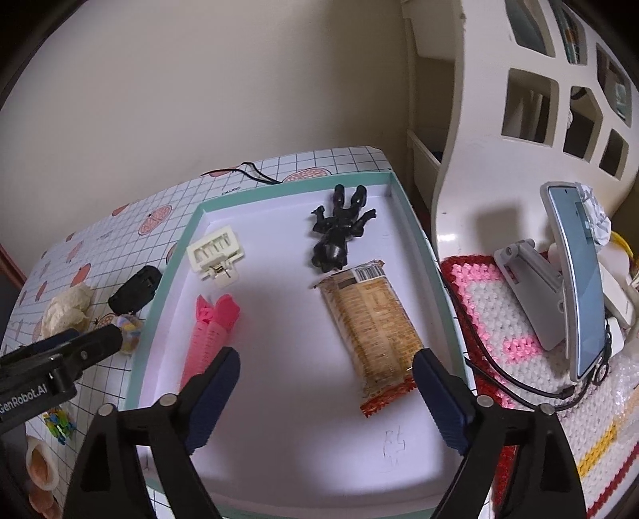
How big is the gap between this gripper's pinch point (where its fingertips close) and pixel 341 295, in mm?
45

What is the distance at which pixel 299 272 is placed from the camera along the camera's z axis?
209 millimetres

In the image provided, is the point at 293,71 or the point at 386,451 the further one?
the point at 293,71

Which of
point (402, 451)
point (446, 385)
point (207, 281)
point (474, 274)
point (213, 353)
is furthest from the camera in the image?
point (207, 281)

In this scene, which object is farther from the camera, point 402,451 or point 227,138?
point 227,138

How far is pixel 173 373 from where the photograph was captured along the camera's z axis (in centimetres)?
16.5

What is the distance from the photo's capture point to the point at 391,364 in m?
0.131

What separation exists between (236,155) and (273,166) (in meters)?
0.144

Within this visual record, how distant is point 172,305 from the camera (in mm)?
201

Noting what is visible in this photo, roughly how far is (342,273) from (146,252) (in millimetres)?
281

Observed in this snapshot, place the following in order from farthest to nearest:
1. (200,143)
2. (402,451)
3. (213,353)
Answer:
(200,143)
(213,353)
(402,451)

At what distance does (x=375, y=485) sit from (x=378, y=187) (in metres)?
0.268

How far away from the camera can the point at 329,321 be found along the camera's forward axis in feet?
0.585

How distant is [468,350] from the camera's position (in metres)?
0.156

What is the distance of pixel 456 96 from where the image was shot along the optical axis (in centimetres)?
11.9

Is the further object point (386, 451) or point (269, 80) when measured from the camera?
point (269, 80)

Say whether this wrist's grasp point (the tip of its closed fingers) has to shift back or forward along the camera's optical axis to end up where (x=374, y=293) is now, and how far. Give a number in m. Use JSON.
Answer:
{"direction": "forward", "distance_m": 0.028}

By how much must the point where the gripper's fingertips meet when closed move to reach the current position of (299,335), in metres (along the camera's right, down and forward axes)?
(-0.018, 0.003, 0.045)

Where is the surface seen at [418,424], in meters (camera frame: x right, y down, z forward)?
(0.059, 0.088, 0.126)

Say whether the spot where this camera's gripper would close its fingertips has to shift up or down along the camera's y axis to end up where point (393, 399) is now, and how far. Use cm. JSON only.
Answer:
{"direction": "down", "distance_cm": 3.2}

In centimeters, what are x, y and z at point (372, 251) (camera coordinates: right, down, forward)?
(4.3, -2.7, 21.3)

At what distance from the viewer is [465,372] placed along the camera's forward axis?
0.371 feet

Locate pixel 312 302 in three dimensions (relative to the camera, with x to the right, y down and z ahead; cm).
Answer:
(-0.9, 1.6, 18.9)

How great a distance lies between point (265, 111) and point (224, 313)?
1.281ft

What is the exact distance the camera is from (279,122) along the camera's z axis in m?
0.387

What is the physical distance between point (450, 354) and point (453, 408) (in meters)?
0.075

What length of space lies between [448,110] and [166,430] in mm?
537
